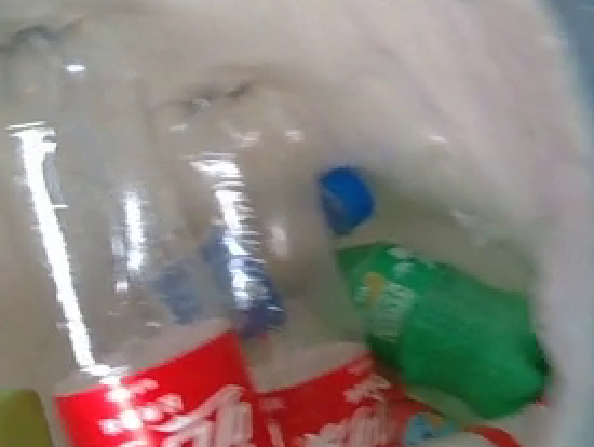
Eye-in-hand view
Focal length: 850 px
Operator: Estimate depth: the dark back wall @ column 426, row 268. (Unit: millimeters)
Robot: No dark back wall visible
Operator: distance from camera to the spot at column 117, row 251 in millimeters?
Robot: 293
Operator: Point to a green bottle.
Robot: column 448, row 335
